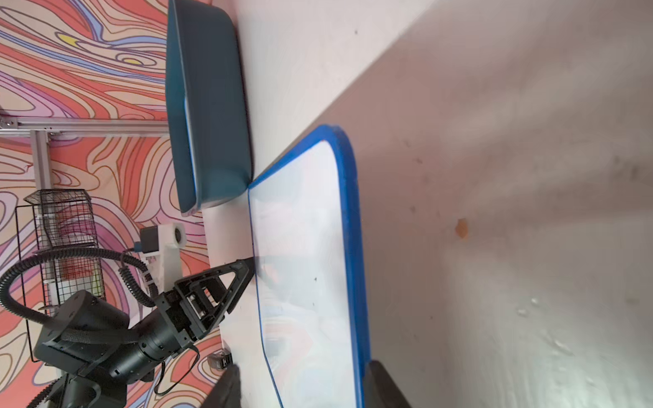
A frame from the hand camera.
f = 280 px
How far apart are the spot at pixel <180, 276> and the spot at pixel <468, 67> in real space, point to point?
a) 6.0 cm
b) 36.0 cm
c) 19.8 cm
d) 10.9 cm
b) 36.0 cm

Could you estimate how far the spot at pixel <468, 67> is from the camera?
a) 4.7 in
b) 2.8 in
a) 4.7 in

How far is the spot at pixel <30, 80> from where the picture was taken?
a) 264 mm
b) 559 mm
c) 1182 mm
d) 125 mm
b) 559 mm

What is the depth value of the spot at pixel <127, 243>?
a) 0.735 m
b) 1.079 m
a) 0.735 m

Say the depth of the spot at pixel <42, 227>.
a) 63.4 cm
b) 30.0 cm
a) 63.4 cm

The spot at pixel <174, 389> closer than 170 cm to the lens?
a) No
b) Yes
b) Yes

